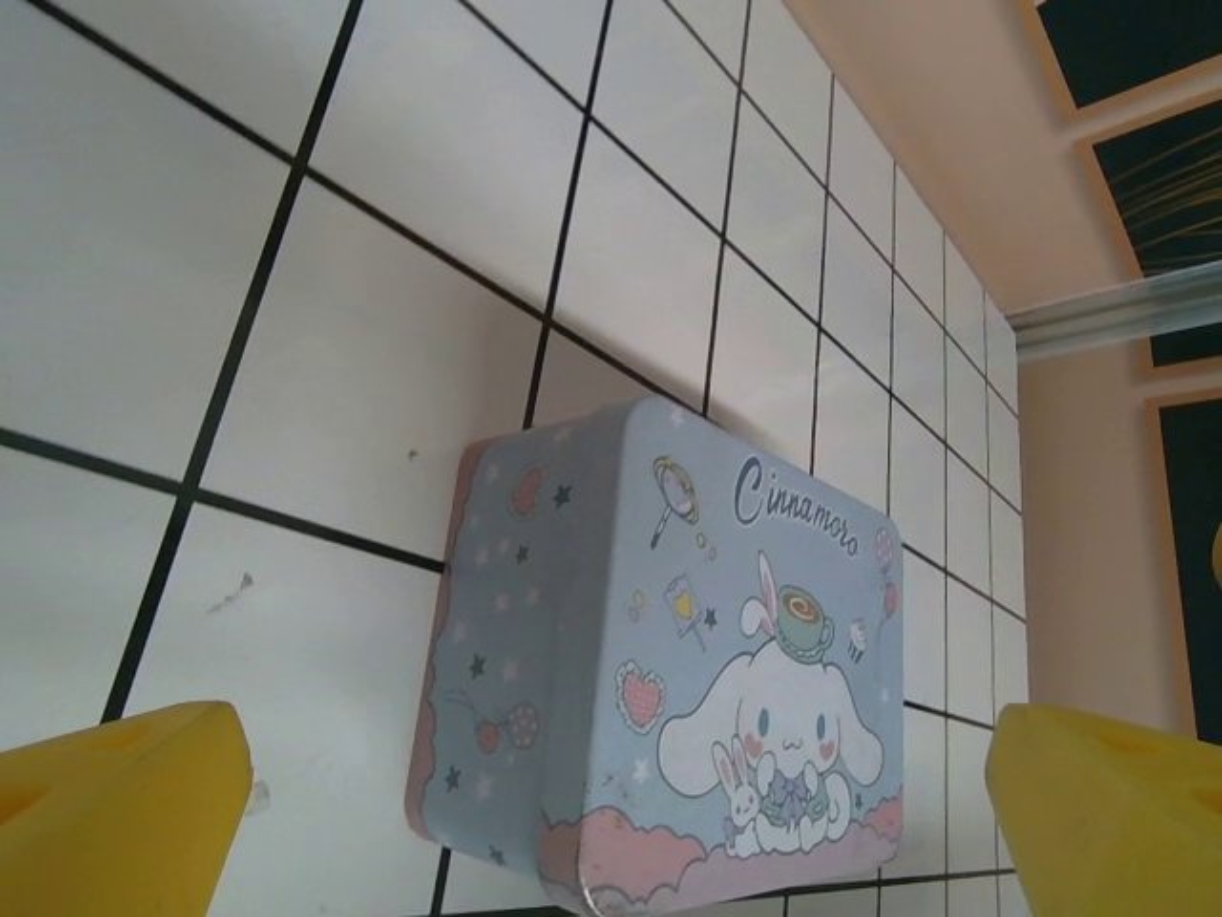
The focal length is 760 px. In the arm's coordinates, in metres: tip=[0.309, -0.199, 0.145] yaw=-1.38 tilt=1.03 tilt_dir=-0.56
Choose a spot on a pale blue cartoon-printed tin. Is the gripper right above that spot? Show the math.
Pale blue cartoon-printed tin: pixel (659, 726)
Going straight down, the gripper lands at: (198, 684)
Offset right in the picture: about 0.081 m
Offset up in the picture: about -0.011 m
Picture right, in the arm's axes = (cos(yaw), sin(yaw)) = (cos(-1.38), sin(-1.38)) = (0.190, -0.982)
Picture up, in the arm's axes = (-sin(yaw), cos(yaw)) = (0.982, 0.190)
Move = offset right * picture right + offset up * picture up = 0.081 * (0.190, -0.982) + (-0.011) * (0.982, 0.190) = (0.005, -0.082) m
Target = tip + move = (0.309, -0.199) + (0.005, -0.082) = (0.314, -0.281) m
Length of the move = sqrt(0.005^2 + (-0.082)^2) = 0.082 m
Lined up (within 0.02 m)? 0.082 >= 0.02, so no
